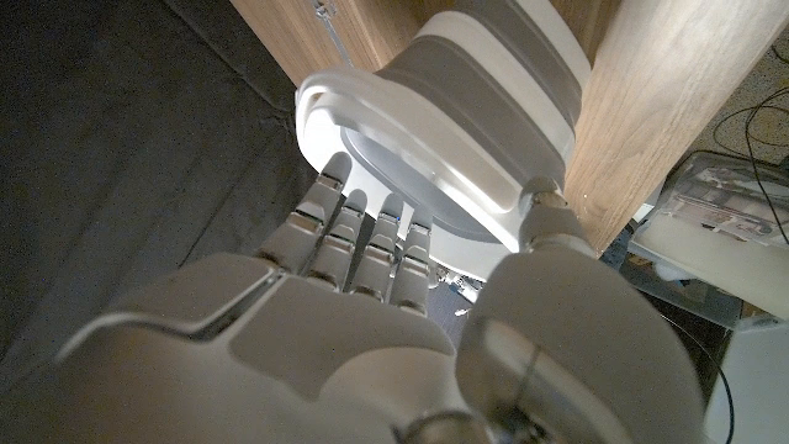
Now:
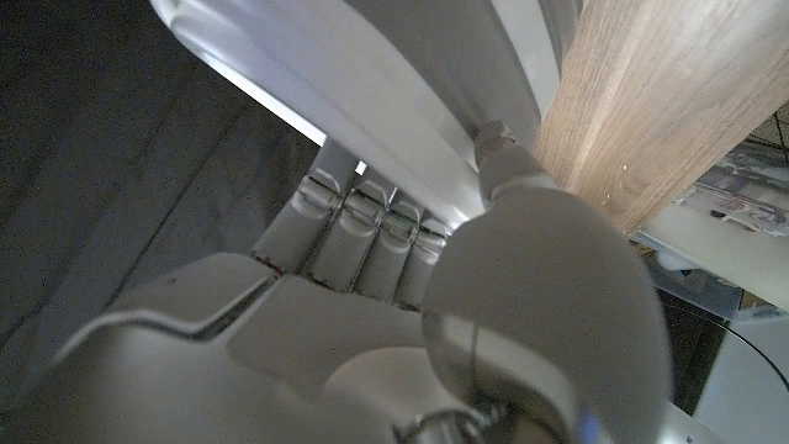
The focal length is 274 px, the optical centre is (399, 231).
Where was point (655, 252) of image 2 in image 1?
[652, 263]
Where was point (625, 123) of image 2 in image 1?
[578, 163]
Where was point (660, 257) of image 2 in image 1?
[657, 268]
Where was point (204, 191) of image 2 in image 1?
[229, 218]
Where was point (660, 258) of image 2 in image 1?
[657, 269]
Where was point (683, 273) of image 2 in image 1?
[682, 283]
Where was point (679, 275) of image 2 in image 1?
[679, 285]
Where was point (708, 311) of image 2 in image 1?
[710, 321]
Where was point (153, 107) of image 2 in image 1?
[191, 150]
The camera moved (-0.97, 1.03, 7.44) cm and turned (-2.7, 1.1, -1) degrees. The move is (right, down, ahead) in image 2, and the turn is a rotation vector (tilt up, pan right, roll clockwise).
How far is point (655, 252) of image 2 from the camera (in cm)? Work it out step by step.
Match in image 1: (652, 263)
Lens distortion: small
Corrected for the turn = (652, 263) rotated by (2.7, -1.1, 1) degrees = (641, 254)
Disparity in x = 641 - 655 = -14 px
Pixels from centre = 641 - 399 = 242 px
Depth = (focal length * move right - pixels from centre * move ahead) / disparity = (274 * (-0.97) - 242 * 7.44) / (-14) = (-265.78 - 1800.48) / (-14) = -2066.26 / (-14) = 147.6 cm
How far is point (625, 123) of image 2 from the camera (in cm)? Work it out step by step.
Match in image 1: (578, 163)
Lens distortion: small, but non-square pixels can throw off triangulation
Depth ≈ 30.4 cm
